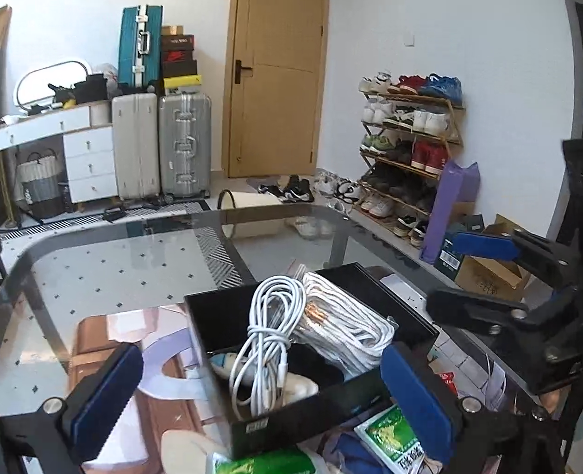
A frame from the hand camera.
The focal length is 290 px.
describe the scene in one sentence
A black open box holding bundled white cables sits on a glass table between two dark gripper pads, with suitcases, a door and a loaded shoe rack in the background.
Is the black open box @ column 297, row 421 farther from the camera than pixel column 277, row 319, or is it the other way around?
pixel column 277, row 319
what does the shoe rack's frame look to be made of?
Wood
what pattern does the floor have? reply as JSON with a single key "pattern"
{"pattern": "small dark dots on white tiles"}
